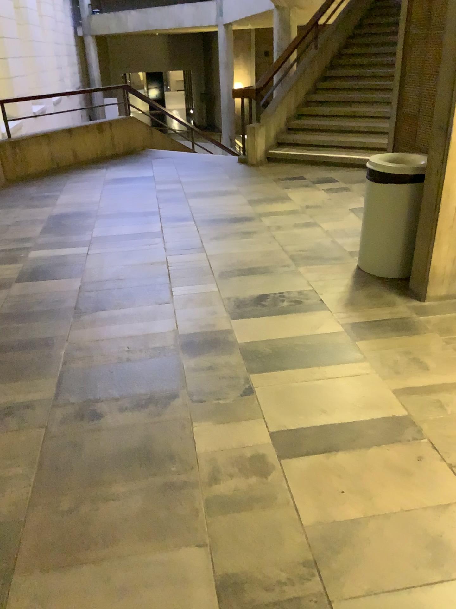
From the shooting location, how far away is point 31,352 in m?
2.67

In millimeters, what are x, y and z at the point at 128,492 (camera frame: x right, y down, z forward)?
(-350, 689, 1785)

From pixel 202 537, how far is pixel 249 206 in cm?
365

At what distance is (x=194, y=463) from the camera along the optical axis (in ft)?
6.22

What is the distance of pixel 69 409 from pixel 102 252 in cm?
196

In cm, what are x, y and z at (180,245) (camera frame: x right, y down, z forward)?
(-37, -42, 403)

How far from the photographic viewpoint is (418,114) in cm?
337

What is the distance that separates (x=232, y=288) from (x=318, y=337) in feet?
2.63

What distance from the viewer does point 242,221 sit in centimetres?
450

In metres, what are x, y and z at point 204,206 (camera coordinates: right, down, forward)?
(-0.22, -0.89, 4.91)

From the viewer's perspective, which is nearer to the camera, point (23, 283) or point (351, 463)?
point (351, 463)

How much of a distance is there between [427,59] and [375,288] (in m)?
1.47

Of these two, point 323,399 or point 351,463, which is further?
point 323,399

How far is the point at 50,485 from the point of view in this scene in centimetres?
183

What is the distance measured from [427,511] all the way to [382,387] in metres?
0.68

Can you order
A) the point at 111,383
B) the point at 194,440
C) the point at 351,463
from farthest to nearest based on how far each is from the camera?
the point at 111,383 → the point at 194,440 → the point at 351,463

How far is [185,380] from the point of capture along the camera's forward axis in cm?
238

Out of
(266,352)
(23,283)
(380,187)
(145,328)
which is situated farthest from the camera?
(23,283)

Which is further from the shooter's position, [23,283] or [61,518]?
[23,283]

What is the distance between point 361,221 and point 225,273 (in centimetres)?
98

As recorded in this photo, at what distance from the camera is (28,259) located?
388 centimetres

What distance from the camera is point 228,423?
2.09 metres

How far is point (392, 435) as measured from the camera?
6.55ft
